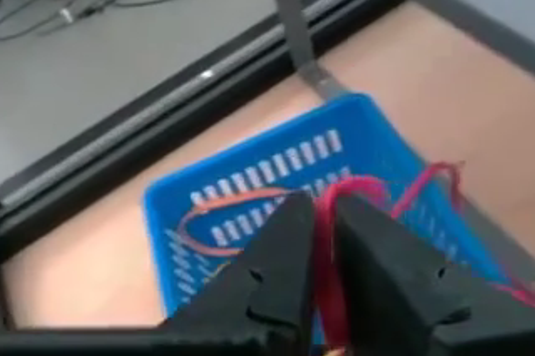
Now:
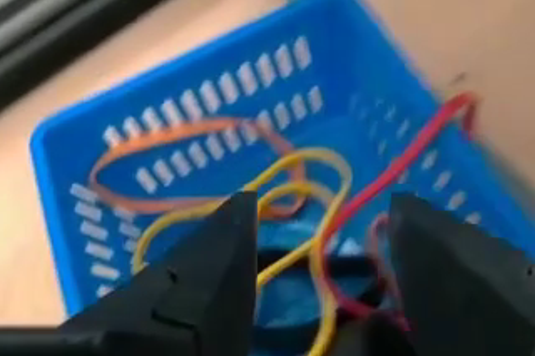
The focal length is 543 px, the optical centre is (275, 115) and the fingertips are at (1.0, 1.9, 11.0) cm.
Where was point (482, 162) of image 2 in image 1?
[459, 212]
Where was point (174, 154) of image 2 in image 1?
[240, 216]
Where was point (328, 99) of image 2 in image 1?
[355, 175]
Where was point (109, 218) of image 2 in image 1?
[192, 259]
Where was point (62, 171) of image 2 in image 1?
[162, 219]
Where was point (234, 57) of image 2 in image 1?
[284, 141]
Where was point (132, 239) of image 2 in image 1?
[208, 277]
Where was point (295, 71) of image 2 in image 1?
[330, 154]
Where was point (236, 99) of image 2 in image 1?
[287, 173]
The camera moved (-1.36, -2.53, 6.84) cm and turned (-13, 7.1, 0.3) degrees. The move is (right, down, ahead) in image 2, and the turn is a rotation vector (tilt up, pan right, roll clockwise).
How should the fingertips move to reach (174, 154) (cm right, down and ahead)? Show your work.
Same point in image 1: (240, 216)
Lens distortion: small
Corrected for the turn = (240, 216) rotated by (13, -7.1, -0.3) degrees = (173, 92)
Parallax in y = 92 - 154 = -62 px
Pixels from centre = 92 - 115 = -23 px
Depth = (focal length * move down - pixels from centre * move ahead) / parallax = (543 * (-2.53) - (-23) * 6.84) / (-62) = (-1373.79 - (-157.32)) / (-62) = -1216.47 / (-62) = 19.6 cm
Right of the camera = (x - centre x) * depth / focal length = (174 - 275) * 19.6 / 543 = -3.6 cm
Down from the camera = (y - centre y) * depth / focal length = (154 - 115) * 19.6 / 543 = 1.4 cm
From the fingertips = (right, down, depth) - fingertips = (-3.6, 1.4, 19.6) - (1.0, 1.9, 11.0) = (-4.6, -0.5, 8.6) cm
If I closed now, would that point be between the fingertips? no
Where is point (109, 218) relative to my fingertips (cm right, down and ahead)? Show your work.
Same point in image 1: (192, 259)
Lens distortion: small
Corrected for the turn = (192, 259) rotated by (13, -7.1, -0.3) degrees = (126, 135)
Parallax in y = 135 - 218 = -83 px
Pixels from centre = 135 - 115 = 20 px
Depth = (focal length * move down - pixels from centre * move ahead) / parallax = (543 * (-2.53) - 20 * 6.84) / (-83) = (-1373.79 - 136.8) / (-83) = -1510.59 / (-83) = 18.2 cm
Right of the camera = (x - centre x) * depth / focal length = (109 - 275) * 18.2 / 543 = -5.6 cm
Down from the camera = (y - centre y) * depth / focal length = (218 - 115) * 18.2 / 543 = 3.5 cm
From the fingertips = (right, down, depth) - fingertips = (-5.6, 3.5, 18.2) - (1.0, 1.9, 11.0) = (-6.6, 1.6, 7.2) cm
If I closed now, would that point be between the fingertips? no
